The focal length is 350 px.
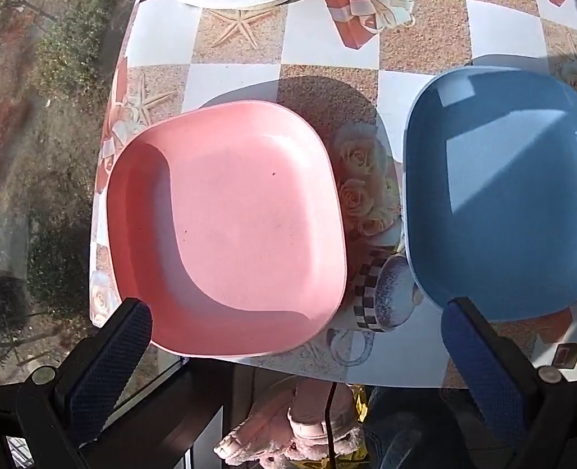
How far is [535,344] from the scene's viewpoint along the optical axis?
0.195 meters

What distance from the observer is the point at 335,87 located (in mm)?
212

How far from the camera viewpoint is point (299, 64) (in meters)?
0.213

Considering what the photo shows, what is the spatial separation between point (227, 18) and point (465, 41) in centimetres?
17.6

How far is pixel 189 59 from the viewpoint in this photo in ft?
0.741

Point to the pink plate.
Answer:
(225, 230)

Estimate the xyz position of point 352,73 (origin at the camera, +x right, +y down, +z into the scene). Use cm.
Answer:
(4.2, -10.6, 21.0)

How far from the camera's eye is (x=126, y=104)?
0.772 ft

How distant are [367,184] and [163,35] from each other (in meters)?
0.196

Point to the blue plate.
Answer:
[505, 190]

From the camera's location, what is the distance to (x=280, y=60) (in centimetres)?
21.5

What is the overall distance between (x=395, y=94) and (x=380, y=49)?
0.035m

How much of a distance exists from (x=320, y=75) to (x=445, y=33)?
9.8cm

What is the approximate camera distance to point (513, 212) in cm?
19.1

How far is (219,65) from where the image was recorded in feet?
0.730

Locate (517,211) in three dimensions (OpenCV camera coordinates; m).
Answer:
(0.148, -0.012, 0.190)
